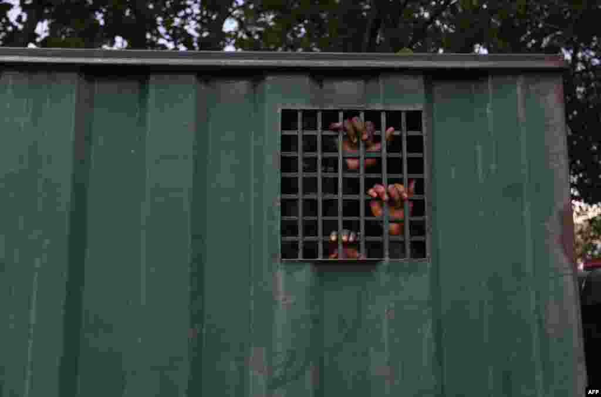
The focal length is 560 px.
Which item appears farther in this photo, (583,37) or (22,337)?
(583,37)

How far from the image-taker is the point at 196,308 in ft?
10.2

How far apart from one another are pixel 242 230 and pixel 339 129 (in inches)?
32.2

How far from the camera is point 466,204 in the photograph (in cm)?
324

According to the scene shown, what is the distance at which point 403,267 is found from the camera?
3158mm

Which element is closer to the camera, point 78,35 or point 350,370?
point 350,370

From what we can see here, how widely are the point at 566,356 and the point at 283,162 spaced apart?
1901mm

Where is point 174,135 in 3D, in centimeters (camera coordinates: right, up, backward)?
(-72, 36, -319)

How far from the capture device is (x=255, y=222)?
10.5 feet

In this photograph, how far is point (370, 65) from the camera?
3295 millimetres

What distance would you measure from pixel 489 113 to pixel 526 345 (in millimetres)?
1337

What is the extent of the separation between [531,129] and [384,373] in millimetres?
1630

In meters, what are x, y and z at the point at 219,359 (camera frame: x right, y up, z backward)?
(-0.45, -0.88, -3.08)

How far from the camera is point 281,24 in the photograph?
36.7 ft

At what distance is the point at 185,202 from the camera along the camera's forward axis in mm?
3125

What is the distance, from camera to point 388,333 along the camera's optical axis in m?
3.09

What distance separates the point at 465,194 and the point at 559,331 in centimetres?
91

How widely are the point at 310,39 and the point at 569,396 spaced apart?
962cm

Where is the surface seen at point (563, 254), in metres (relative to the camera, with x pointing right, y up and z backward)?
(1.48, -0.32, -3.15)

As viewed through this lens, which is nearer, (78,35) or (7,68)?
(7,68)

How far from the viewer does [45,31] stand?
35.9 ft
